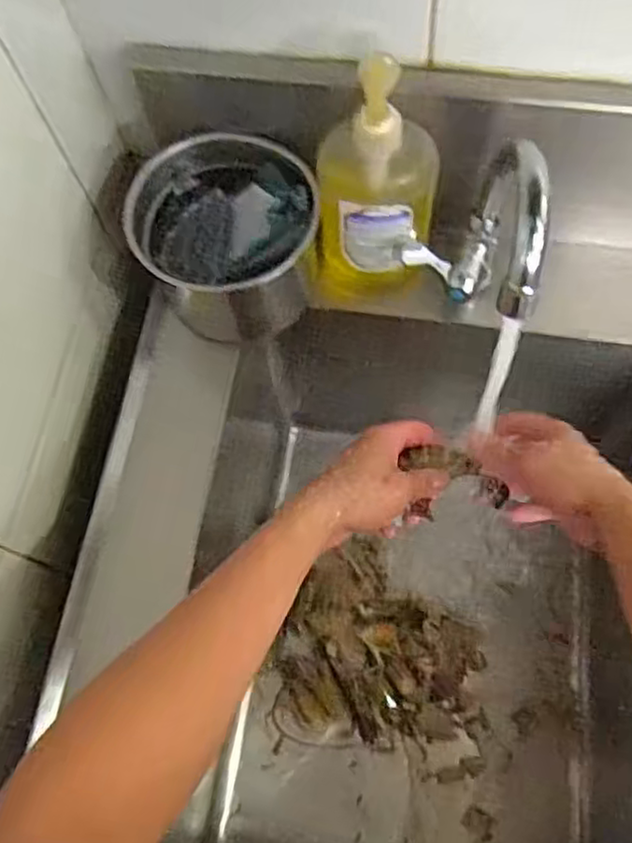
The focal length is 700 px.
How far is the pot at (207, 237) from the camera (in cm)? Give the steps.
Edge pixels: (219, 131), (219, 342)
Physical size ≈ 18.7 cm
Size in the image = 342 - 131 = 211 px
Depth = focal length × physical size / size in the image = 700 × 18.7 / 211 = 62.0 cm
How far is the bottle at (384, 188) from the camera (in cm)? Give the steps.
Edge pixels: (376, 52), (376, 293)
Physical size ≈ 19.8 cm
Size in the image = 293 - 52 = 241 px
Depth = focal length × physical size / size in the image = 700 × 19.8 / 241 = 57.5 cm
